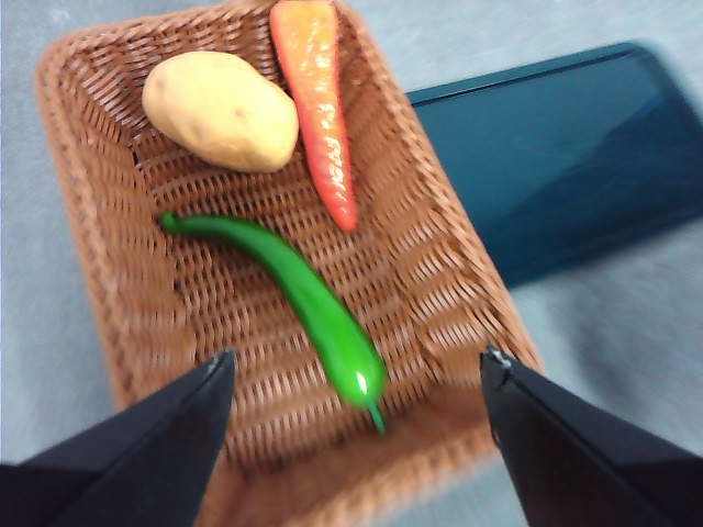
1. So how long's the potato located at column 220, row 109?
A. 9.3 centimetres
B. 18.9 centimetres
A
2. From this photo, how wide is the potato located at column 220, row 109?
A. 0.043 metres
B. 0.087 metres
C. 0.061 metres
C
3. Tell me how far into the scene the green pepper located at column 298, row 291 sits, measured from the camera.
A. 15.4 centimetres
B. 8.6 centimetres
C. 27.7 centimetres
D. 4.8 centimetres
C
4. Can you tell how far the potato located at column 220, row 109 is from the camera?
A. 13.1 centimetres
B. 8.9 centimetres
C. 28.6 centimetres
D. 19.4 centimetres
C
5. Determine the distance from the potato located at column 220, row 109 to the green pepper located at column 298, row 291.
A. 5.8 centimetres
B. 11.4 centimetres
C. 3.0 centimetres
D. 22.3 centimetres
B
